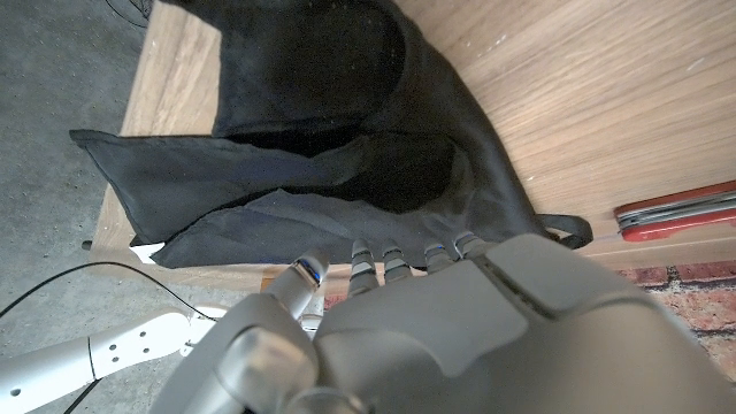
> nearer the camera? the surface at [200, 278] or the surface at [556, 84]
the surface at [556, 84]
> What depth would a depth sensor at the camera report for the surface at [360, 152]?
16.7 cm
> Does the apron seen at [334, 150] sit beyond the 32 cm mark from the camera? Yes or no?
no
